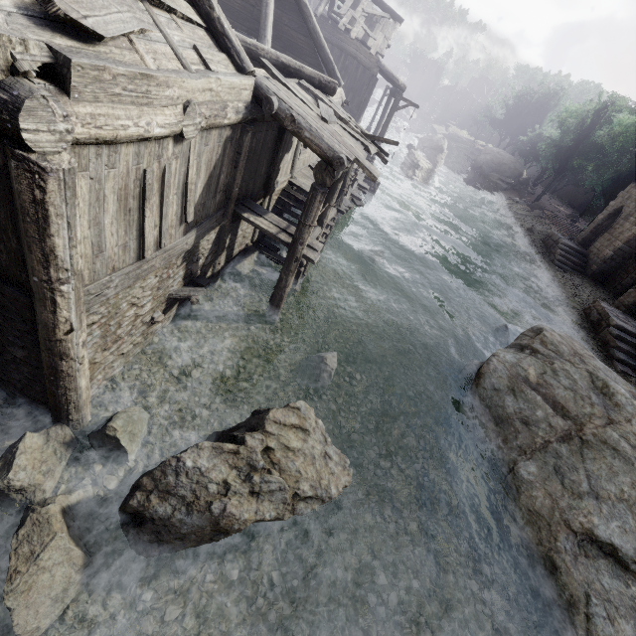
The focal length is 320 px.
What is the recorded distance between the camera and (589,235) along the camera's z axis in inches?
1087

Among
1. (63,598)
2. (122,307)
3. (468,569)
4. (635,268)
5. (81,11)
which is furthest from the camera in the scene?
(635,268)

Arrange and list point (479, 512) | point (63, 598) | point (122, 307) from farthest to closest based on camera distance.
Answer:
1. point (479, 512)
2. point (122, 307)
3. point (63, 598)

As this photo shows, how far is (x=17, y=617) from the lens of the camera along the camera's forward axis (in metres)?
4.06

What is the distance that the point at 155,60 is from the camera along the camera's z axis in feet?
14.8

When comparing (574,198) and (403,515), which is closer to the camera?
(403,515)

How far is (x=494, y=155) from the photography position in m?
46.8

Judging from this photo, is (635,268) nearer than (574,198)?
Yes

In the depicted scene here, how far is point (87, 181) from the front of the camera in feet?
13.3

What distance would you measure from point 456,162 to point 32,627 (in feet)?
199

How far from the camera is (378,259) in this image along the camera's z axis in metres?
16.2

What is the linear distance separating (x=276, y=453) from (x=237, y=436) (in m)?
0.77

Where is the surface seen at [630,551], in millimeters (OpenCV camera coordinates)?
(6822, 5087, 6941)

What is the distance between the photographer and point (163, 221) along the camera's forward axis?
5.84 metres

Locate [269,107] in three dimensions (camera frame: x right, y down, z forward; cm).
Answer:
(-102, -447, 676)

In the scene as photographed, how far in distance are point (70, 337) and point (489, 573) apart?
9794mm

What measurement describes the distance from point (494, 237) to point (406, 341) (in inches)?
829

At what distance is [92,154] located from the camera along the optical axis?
3965 millimetres

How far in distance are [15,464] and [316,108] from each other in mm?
9257

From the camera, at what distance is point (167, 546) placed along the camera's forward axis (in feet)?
16.6

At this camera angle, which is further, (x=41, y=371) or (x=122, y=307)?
(x=122, y=307)

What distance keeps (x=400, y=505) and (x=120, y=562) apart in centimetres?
581

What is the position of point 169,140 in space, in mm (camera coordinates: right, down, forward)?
(-2400, -2865, 5137)
